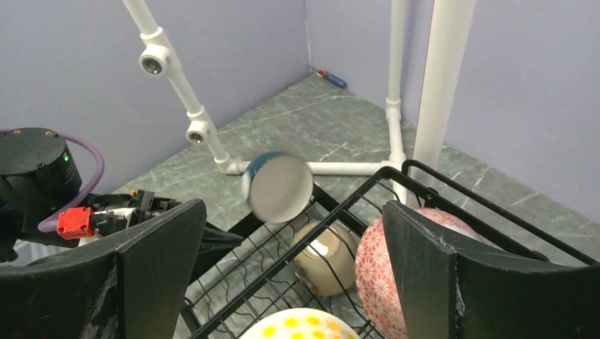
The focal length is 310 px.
Operator: Let me know whether the surface at (179, 90) is farther from the camera than 900mm.
a) Yes
b) No
Robot: b
Operator: Is the surface at (274, 29) nearer the camera than the surface at (362, 159), or is it the reverse?
a) the surface at (274, 29)
b) the surface at (362, 159)
Robot: b
Operator: Could you estimate how far the surface at (134, 301) is from the camera?
a) 168mm
b) 46mm
c) 24mm
d) 88mm
Robot: d
Operator: Would you say the surface at (395, 36) lies more than 200mm from where the camera is?
a) Yes
b) No
Robot: a
Operator: How far is the surface at (354, 157) from me, looking through this camera?
a) 314mm
b) 666mm
Robot: b
Operator: Estimate how far from the lens the surface at (485, 44) is.
a) 242mm
b) 489mm
c) 120mm
d) 987mm
Robot: b
